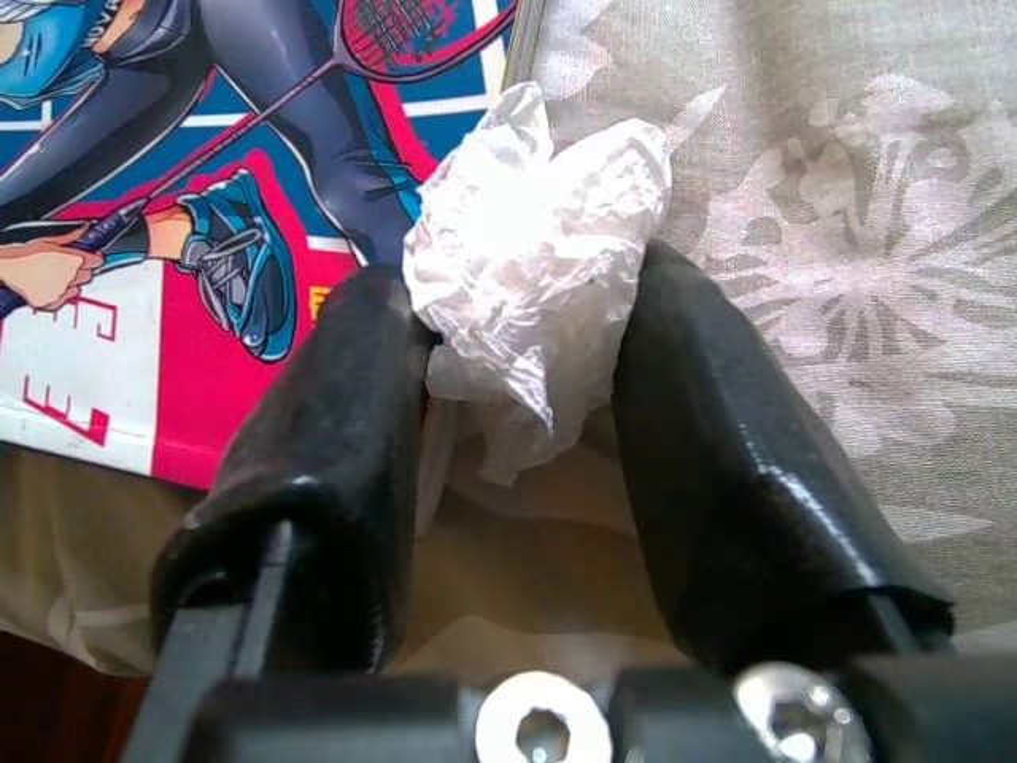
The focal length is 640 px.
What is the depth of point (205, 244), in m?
0.12
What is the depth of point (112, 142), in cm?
13.4
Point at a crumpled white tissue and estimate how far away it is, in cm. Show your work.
Pixel: (531, 261)
Edges: (405, 250), (628, 316)
Span in the image = sqrt((628 - 405)**2 + (316 - 250)**2) = 233 px
Actual span ~ 3.0 cm
Distance = focal length * actual span / span in the image = 640 * 3.0 / 233 = 8.2 cm
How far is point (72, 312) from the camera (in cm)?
12.7
